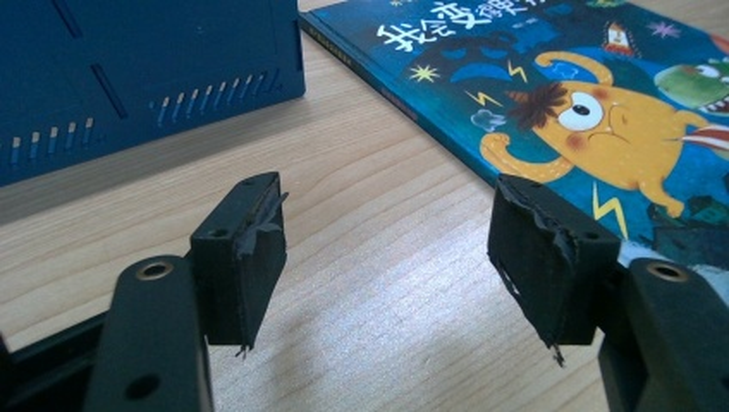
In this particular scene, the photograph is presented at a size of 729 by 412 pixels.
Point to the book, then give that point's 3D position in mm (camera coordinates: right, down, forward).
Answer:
[552,95], at (100, -59, 197)

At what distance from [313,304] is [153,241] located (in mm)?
68

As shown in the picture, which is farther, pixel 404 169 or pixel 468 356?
pixel 404 169

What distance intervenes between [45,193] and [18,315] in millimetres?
56

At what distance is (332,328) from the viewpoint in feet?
0.404

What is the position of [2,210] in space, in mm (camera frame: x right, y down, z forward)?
(-145, 2, 149)

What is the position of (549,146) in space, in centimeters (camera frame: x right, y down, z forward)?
(8.5, -2.7, 17.1)

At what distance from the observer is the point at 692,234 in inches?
5.62

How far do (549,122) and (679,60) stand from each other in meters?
0.117

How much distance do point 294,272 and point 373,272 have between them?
29 millimetres

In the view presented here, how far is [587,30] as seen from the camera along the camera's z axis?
24.4 cm

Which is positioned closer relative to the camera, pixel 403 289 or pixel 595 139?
pixel 403 289

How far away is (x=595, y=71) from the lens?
0.213m

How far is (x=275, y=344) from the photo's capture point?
4.70 inches

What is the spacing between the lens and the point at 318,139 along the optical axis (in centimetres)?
18.0

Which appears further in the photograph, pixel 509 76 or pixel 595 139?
pixel 509 76

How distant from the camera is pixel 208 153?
0.173m

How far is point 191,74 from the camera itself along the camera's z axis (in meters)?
0.165
